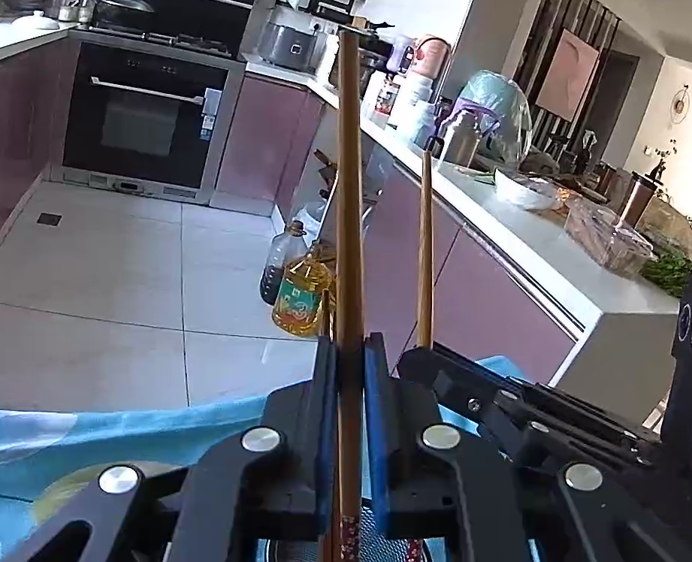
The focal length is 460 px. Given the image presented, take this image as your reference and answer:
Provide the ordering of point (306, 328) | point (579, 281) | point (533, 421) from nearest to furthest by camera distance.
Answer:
point (533, 421)
point (579, 281)
point (306, 328)

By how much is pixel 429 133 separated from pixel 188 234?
4.141ft

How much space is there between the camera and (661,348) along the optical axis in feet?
2.706

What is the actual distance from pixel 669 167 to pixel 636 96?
0.832 m

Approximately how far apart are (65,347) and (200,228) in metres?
1.059

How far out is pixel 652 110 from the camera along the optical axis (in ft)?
12.967

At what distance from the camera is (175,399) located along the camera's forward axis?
1.295 metres

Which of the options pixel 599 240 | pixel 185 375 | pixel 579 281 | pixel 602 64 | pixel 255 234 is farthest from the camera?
pixel 602 64

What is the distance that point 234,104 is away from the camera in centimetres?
212.5

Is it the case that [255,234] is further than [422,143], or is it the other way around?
[255,234]

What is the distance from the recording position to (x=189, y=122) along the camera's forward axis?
2.116 metres

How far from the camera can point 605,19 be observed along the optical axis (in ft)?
10.502

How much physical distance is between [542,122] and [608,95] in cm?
99.1

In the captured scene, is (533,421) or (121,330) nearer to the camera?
(533,421)

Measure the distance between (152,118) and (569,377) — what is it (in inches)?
83.35

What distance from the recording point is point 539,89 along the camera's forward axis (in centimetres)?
331.3

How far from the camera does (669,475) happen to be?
0.130 m

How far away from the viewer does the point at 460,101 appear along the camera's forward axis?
1398mm

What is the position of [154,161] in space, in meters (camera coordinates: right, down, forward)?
(-0.990, -0.599, 2.181)

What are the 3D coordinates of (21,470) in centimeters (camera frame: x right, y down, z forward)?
(-23.0, 14.4, 25.1)

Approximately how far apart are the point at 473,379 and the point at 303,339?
1610mm

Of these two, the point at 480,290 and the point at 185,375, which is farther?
the point at 185,375

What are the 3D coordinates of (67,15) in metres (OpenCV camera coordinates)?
(-1.467, -1.338, 1.791)
